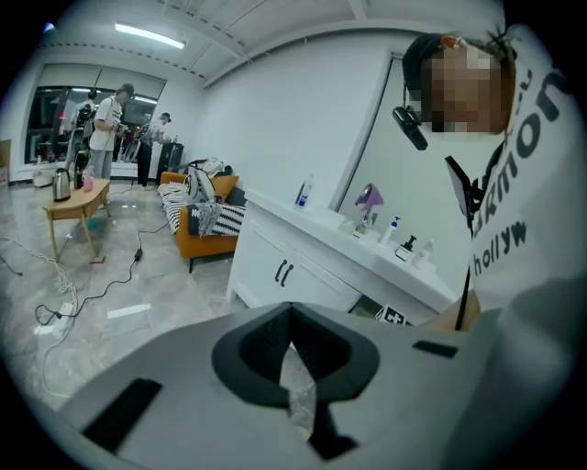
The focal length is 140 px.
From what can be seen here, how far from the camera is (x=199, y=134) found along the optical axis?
2.128m

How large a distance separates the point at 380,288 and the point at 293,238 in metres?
0.345

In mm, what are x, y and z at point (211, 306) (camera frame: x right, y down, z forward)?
(-545, 466, 797)

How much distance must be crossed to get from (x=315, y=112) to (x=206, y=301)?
1.630m

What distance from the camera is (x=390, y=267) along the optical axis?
330mm

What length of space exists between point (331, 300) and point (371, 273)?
0.605ft

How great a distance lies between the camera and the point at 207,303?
2.629 ft

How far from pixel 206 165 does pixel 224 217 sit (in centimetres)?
108.8

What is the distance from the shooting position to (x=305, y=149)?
0.967 metres

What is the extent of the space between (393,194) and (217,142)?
230.6cm

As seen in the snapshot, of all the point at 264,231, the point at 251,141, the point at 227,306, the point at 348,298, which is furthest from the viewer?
the point at 251,141

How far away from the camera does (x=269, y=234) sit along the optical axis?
1.973ft

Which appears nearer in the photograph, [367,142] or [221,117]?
[367,142]

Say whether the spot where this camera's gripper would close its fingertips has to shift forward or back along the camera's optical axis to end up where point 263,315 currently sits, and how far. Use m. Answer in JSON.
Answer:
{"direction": "back", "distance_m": 0.029}

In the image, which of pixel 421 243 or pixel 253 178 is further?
pixel 253 178

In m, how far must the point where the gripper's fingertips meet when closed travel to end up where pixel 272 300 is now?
0.605

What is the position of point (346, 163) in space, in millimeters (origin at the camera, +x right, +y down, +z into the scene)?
(353, -483, 822)

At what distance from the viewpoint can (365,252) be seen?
366mm

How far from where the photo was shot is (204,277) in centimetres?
96.9

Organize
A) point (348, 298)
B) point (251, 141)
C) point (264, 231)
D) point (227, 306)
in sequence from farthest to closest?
point (251, 141) → point (227, 306) → point (264, 231) → point (348, 298)

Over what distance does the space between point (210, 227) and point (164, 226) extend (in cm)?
98.5

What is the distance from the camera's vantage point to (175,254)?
3.365 feet

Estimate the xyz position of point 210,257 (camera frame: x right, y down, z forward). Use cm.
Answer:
(-77.5, 19.6, 119.2)

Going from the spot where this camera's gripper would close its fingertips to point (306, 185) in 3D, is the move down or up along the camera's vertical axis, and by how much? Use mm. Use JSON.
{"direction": "up", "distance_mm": 354}

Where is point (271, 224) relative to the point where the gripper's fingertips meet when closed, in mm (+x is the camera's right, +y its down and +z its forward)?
(-101, -106, 478)

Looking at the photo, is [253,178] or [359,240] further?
[253,178]

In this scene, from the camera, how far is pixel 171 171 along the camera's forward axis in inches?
83.00
